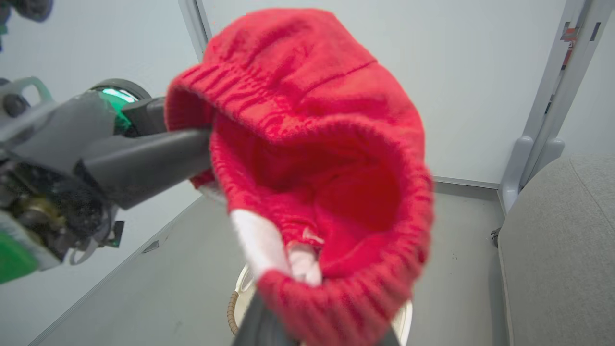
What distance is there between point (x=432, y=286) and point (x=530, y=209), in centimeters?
Just about 26.9 cm.
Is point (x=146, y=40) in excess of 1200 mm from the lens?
Nope
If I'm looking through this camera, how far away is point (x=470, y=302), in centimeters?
Roughly 49.4 cm from the viewpoint.
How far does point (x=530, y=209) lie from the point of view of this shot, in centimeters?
37.6 cm from the camera.
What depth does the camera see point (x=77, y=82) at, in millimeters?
About 491 mm.
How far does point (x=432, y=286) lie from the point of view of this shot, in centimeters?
53.7 cm or so.
